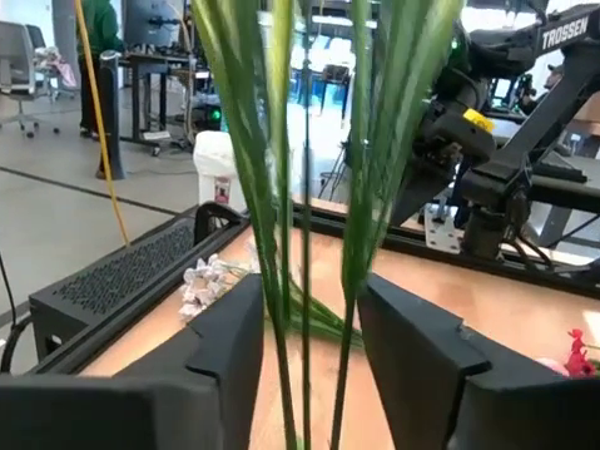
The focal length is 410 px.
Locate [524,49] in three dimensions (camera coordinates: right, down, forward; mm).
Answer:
(262, -206, 489)

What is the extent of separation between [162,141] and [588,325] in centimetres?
459.1

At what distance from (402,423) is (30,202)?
11.253 feet

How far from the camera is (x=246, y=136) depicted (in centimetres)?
8.9

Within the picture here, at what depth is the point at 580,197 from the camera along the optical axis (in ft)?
3.323

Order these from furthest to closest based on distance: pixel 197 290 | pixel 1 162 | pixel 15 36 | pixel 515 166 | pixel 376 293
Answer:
pixel 15 36 → pixel 1 162 → pixel 515 166 → pixel 197 290 → pixel 376 293

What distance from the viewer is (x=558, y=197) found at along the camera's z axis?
40.56 inches

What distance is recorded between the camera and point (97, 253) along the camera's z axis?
7.617ft

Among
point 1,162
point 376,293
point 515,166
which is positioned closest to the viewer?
point 376,293

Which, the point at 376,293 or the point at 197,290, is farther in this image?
the point at 197,290

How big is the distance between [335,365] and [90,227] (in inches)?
104.21

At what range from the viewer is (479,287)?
594 millimetres

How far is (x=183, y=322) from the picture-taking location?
1.382 feet

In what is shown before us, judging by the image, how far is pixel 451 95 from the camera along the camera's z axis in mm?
484

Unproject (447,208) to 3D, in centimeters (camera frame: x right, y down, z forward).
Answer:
(28.1, -3.1, 79.5)

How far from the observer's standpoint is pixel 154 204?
3.088 m

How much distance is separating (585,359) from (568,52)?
1.409 feet

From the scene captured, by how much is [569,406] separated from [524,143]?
0.647m

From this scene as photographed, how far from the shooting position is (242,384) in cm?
7.5

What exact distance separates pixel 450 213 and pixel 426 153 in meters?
0.343

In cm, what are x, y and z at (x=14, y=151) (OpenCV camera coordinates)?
(-289.6, -75.0, 390.8)

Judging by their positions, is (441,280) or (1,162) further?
(1,162)

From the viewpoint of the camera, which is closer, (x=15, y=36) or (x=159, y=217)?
(x=159, y=217)
